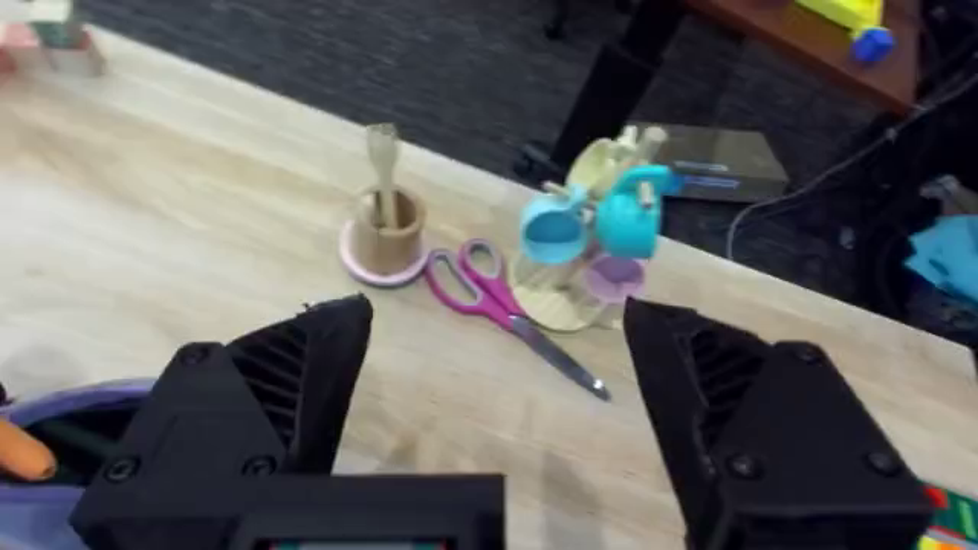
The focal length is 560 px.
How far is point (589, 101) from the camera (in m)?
1.420
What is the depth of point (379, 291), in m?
0.497
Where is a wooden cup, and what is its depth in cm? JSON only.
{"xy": [385, 246], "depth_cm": 45.7}
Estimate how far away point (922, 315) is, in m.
1.528
